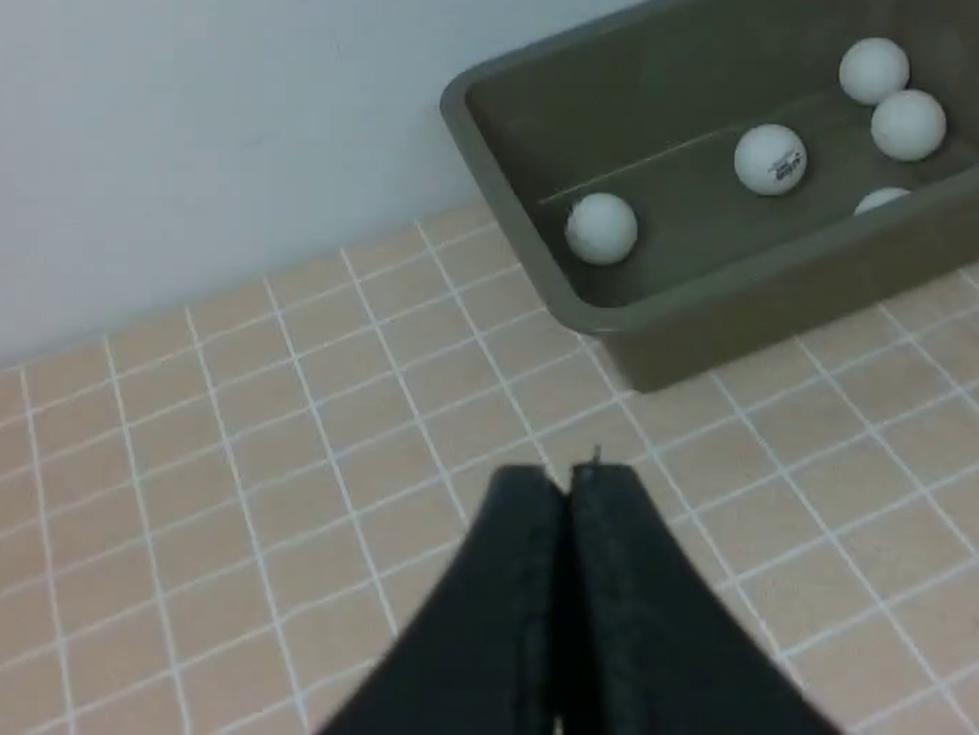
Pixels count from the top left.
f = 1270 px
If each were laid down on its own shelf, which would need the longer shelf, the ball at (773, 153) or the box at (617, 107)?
the box
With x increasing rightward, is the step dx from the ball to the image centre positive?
no
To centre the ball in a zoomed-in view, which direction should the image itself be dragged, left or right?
left
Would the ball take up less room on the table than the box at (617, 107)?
yes
